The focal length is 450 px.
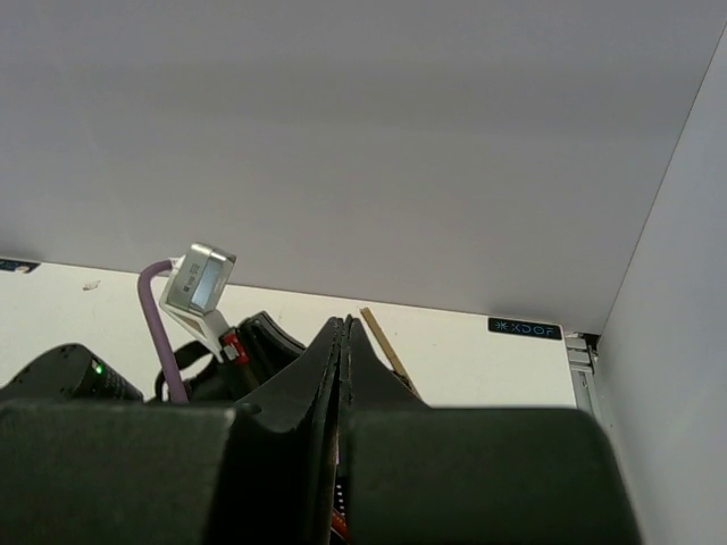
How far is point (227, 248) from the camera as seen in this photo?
0.761 m

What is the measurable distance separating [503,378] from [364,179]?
341 millimetres

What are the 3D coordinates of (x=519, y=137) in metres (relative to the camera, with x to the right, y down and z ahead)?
(0.192, -0.174, 0.546)

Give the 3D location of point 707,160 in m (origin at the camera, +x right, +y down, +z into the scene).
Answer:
(0.350, -0.121, 0.448)

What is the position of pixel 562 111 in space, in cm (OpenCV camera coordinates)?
(23.3, -19.6, 51.8)

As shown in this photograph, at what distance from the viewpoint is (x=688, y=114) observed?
0.490 meters

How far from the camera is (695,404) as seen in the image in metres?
0.420

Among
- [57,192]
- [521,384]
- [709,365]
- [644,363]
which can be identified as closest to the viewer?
[709,365]

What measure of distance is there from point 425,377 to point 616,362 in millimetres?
269

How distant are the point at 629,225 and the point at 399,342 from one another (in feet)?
1.167

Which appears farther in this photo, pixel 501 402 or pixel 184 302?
pixel 501 402

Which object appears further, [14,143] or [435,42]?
[14,143]

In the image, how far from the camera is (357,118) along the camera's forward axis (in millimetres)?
578

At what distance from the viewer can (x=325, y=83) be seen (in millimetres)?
560

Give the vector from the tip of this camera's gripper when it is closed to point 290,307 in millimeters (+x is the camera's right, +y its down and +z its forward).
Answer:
(-118, 31, 605)

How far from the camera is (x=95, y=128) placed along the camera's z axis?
676 millimetres

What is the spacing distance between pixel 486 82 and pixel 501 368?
1.250ft

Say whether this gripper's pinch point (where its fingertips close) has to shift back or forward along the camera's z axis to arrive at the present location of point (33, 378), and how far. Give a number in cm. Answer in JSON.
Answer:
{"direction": "forward", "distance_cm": 9.1}

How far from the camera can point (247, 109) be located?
604 millimetres

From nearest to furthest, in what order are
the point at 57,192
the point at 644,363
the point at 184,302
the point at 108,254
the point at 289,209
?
1. the point at 184,302
2. the point at 644,363
3. the point at 289,209
4. the point at 57,192
5. the point at 108,254

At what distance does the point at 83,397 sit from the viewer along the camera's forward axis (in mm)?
226

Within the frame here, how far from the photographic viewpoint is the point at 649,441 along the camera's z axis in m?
0.499

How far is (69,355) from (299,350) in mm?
134

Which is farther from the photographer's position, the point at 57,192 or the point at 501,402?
the point at 57,192

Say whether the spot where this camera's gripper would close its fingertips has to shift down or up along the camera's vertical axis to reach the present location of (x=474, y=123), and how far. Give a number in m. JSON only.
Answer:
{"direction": "up", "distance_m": 0.209}

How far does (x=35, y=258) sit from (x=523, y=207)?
3.047 feet

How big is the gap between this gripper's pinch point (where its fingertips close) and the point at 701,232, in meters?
0.461
